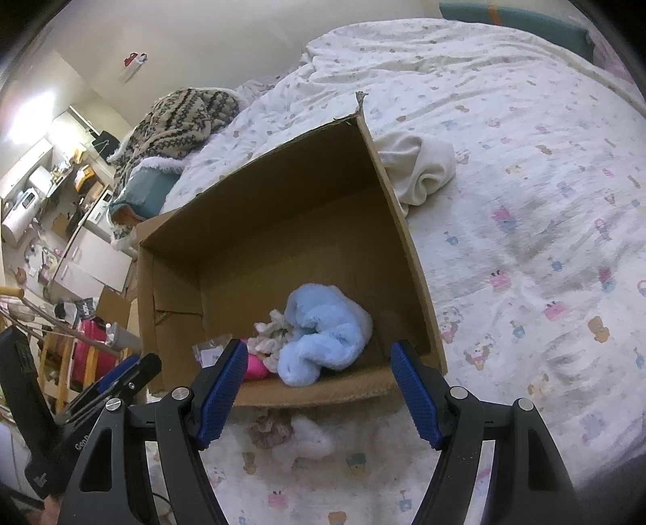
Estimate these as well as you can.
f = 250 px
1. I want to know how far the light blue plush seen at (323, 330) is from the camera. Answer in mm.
192 millimeters
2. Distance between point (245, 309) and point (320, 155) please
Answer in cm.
19.3 centimeters
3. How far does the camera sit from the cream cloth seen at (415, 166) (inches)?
9.0 inches
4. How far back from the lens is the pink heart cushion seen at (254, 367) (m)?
0.237 meters
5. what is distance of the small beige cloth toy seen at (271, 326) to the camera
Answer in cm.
23.4 centimeters
